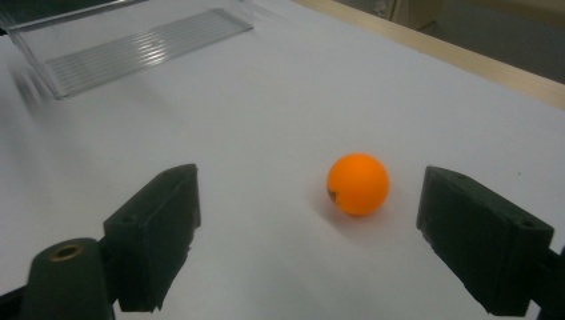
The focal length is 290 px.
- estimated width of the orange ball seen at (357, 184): 4.0 centimetres
